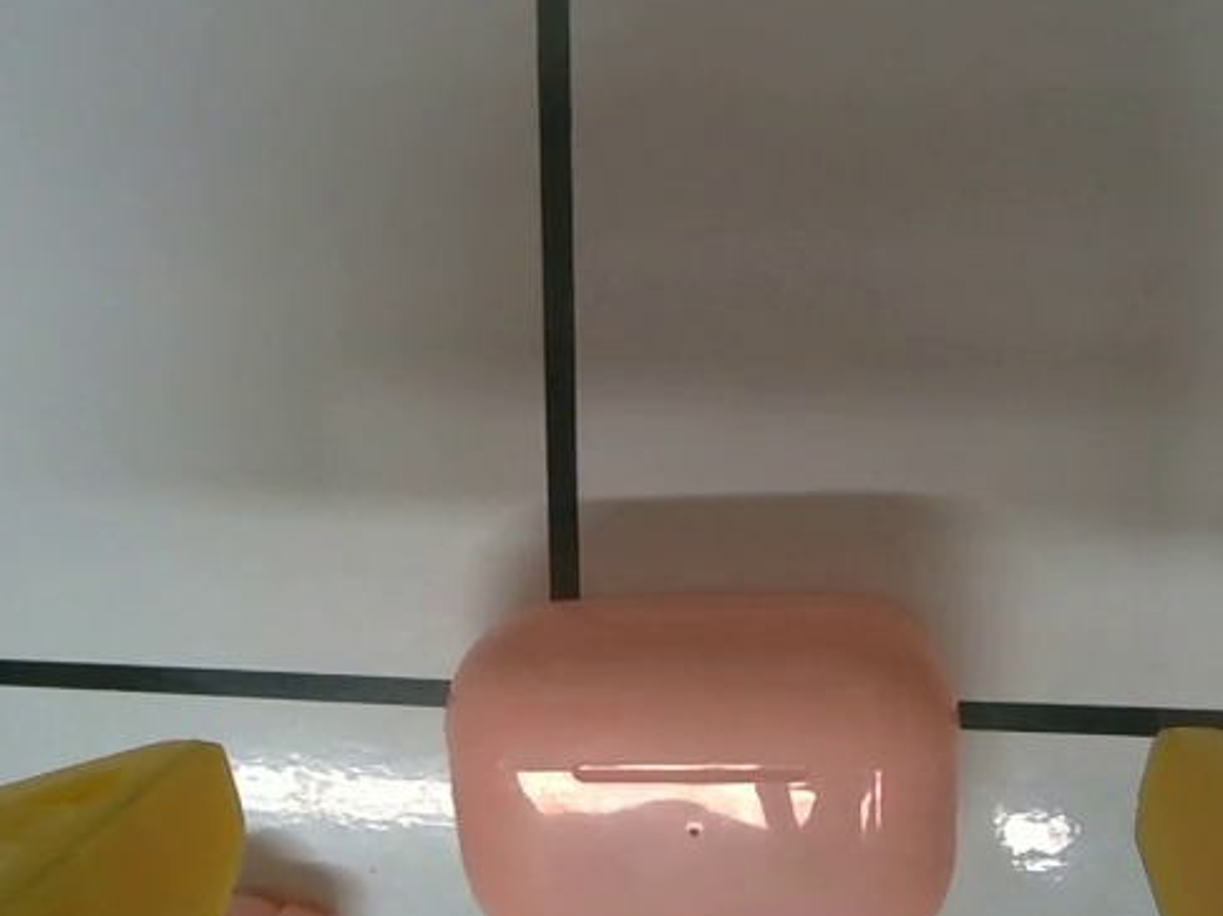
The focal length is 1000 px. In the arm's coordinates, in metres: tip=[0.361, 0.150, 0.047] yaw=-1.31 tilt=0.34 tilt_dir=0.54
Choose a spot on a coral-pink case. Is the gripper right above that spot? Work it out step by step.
Coral-pink case: pixel (700, 773)
Going straight down, the gripper lands at: (698, 714)
Gap right in the picture ≈ 0.000 m
Gap up in the picture ≈ -0.006 m
Picture right, in the arm's axes = (cos(yaw), sin(yaw)) = (cos(-1.31), sin(-1.31)) = (0.258, -0.966)
Picture up, in the arm's axes = (-sin(yaw), cos(yaw)) = (0.966, 0.258)
Move = gap right × picture right + gap up × picture up = 0.000 × (0.258, -0.966) + (-0.006) × (0.966, 0.258) = (-0.006, -0.002) m
New position = tip + move = (0.361, 0.150) + (-0.006, -0.002) = (0.355, 0.148) m
Length of the move = √((-0.006)² + (-0.002)²) = 0.006 m
Lined up (within 0.02 m)? 0.006 < 0.02, so yes
